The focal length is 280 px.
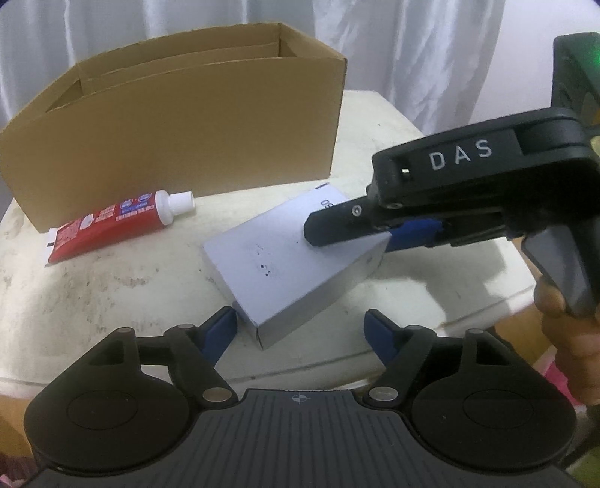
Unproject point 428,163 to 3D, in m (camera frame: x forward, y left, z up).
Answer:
(0.077, -0.041, 0.029)

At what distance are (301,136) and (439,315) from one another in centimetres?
16.3

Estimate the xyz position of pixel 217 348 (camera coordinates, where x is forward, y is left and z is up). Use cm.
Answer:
(11.7, 3.6, -4.2)

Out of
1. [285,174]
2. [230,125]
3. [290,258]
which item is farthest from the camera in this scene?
[285,174]

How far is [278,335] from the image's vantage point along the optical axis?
0.484ft

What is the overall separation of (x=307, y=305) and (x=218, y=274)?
0.049m

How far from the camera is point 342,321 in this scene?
16.3cm

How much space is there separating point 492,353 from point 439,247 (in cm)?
13.9

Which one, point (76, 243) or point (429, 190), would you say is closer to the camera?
point (429, 190)

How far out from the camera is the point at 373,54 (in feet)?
1.573

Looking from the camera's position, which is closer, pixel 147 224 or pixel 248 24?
pixel 147 224

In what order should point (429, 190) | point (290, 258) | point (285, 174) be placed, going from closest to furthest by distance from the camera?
point (429, 190)
point (290, 258)
point (285, 174)

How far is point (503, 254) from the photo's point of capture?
19.9cm

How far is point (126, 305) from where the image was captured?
160mm

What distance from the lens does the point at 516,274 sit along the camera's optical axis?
188mm

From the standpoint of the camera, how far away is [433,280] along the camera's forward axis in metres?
0.183

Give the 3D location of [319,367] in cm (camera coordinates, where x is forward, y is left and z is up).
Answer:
(14.7, -1.2, -6.2)

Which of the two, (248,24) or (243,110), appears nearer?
(243,110)

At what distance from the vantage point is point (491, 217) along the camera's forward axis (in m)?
0.126

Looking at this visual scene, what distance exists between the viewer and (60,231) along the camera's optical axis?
180 mm

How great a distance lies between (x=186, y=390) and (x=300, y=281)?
8.2 cm

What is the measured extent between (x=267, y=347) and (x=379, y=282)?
0.084 m

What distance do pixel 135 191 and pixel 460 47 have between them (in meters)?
0.787
